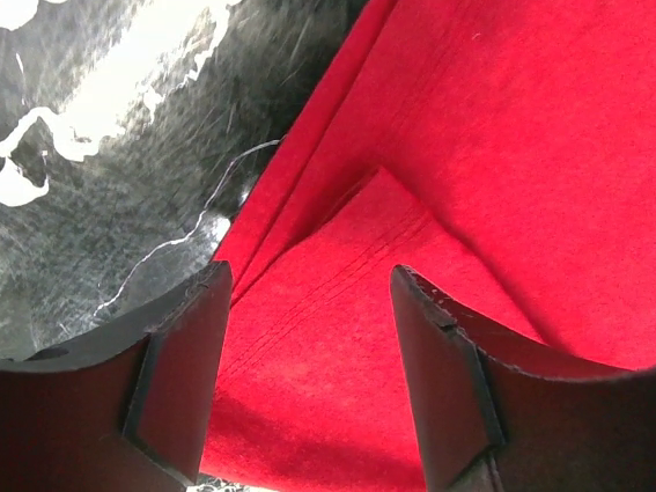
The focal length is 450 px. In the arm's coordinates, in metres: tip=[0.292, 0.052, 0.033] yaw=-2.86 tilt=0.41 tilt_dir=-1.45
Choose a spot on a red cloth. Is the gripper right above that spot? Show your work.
Red cloth: at (485, 141)
Spot straight below the gripper: (308, 250)
Error right in the picture: about 0.060 m
Error up in the picture: about 0.040 m
Picture right, in the arm's axes = (cos(yaw), sin(yaw)) = (cos(-2.86), sin(-2.86)) = (-0.961, -0.278)
Picture up, in the arm's axes = (-sin(yaw), cos(yaw)) = (0.278, -0.961)
Move = error right * picture right + error up * picture up = 0.060 * (-0.961, -0.278) + 0.040 * (0.278, -0.961) = (-0.047, -0.055) m
Goal = tip + move = (0.292, 0.052) + (-0.047, -0.055) = (0.245, -0.003) m
Distance to move = sqrt((-0.047)^2 + (-0.055)^2) = 0.072 m
Lined up (within 0.02 m)? 0.072 >= 0.02, so no
